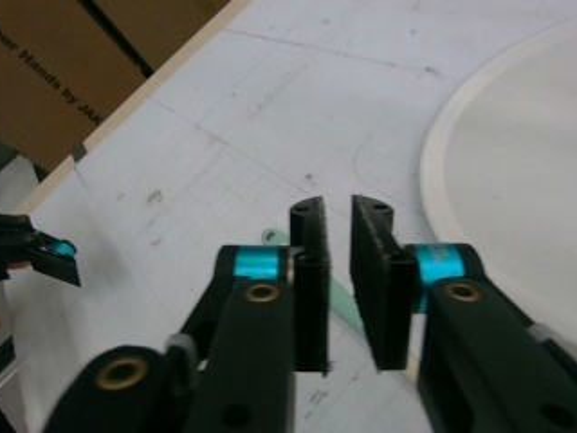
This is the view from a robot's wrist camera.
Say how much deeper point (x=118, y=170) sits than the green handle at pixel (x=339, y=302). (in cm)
By about 21.1 cm.
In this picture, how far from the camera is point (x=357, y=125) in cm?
I'd say 28.6 cm.
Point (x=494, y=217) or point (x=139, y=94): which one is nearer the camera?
Point (x=494, y=217), I think.
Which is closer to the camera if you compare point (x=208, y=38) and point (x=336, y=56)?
Point (x=336, y=56) is the nearer one.
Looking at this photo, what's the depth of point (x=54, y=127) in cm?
The depth is 176.9 cm.
